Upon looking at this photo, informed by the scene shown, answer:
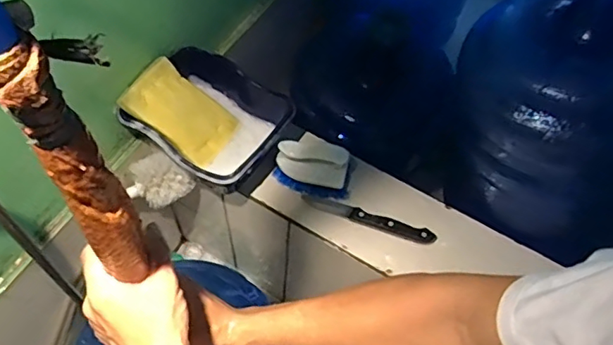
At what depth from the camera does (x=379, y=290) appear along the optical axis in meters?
0.48

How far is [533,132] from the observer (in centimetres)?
58.0

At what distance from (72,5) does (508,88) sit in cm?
47.7

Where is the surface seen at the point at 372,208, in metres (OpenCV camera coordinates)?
(0.089, 0.048, 0.732)

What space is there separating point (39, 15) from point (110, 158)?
0.27 metres

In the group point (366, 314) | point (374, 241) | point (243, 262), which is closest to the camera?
point (366, 314)

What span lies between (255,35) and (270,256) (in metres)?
0.45

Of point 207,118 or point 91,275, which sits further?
point 207,118

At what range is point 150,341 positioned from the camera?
0.42 m

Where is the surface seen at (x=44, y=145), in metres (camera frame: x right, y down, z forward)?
(-0.136, -0.014, 0.272)

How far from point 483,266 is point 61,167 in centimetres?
56.7

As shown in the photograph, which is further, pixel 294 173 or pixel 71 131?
pixel 294 173

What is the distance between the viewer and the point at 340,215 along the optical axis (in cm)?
73.1

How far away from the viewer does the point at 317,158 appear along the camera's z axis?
718 mm

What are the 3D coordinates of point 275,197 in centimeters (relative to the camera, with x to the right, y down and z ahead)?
(-4.4, 3.5, 74.1)

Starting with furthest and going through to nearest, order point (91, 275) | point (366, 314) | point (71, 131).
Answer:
point (366, 314)
point (91, 275)
point (71, 131)

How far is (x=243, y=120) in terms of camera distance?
2.557 feet

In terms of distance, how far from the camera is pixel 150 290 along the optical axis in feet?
1.40

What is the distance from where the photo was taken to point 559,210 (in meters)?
0.68

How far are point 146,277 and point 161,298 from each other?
23 millimetres

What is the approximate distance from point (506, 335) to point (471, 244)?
0.34 meters

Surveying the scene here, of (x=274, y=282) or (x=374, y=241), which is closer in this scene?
(x=374, y=241)

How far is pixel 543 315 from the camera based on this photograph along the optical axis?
14.24 inches
